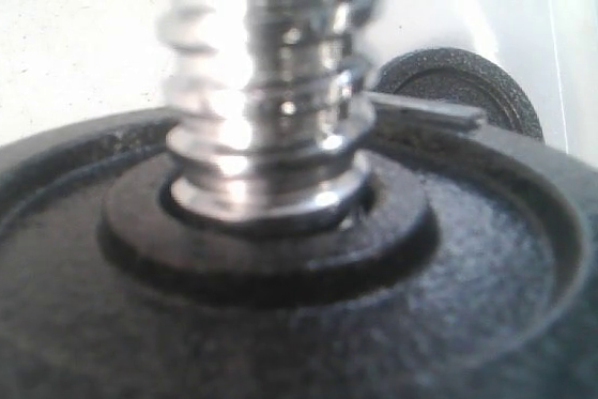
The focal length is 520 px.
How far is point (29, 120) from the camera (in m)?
0.216
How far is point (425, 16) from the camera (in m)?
0.259
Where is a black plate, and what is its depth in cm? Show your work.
Location: (464, 83)
Edges: (391, 61), (532, 104)
Apparent size = sqrt((532 - 391)^2 + (104 - 61)^2) = 147 px
Physical size: about 6.7 cm
Distance from the camera = focal length * physical size / apparent size = 520 * 6.7 / 147 = 23.7 cm
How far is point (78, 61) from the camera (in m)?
0.225
